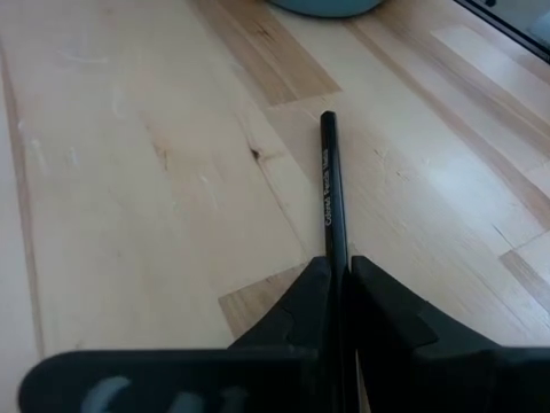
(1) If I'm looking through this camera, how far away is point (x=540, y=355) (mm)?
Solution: 33 mm
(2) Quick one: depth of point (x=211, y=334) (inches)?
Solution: 3.2 in
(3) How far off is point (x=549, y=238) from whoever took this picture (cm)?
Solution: 10.4 cm
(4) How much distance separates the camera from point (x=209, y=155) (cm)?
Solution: 11.0 cm
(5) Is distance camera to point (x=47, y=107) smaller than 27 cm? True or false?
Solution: True
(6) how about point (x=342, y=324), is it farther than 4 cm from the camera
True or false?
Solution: True
